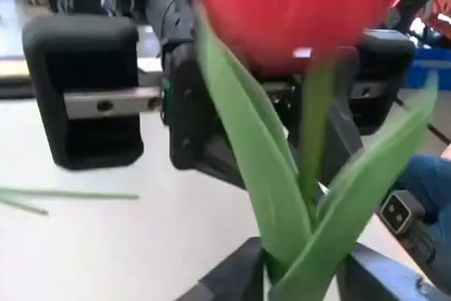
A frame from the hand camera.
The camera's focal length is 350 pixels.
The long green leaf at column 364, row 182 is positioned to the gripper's right.
